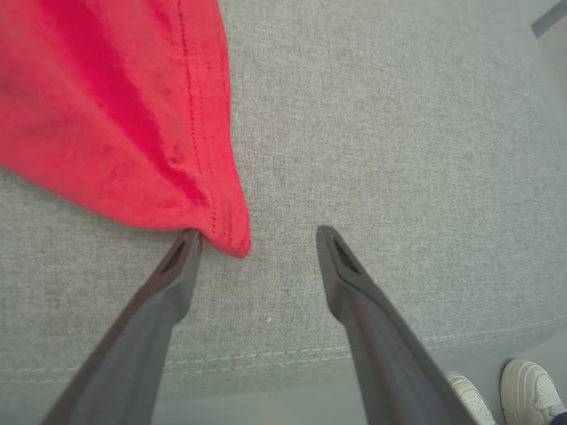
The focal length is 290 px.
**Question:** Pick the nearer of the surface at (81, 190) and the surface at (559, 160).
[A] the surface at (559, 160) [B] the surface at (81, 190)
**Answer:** B

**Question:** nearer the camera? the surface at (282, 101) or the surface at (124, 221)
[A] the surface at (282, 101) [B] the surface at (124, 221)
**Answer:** B

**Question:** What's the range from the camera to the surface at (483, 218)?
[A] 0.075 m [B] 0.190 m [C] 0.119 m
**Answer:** B

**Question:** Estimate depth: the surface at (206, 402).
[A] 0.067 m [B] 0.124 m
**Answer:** B

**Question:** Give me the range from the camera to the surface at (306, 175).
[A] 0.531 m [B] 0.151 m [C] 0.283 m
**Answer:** B

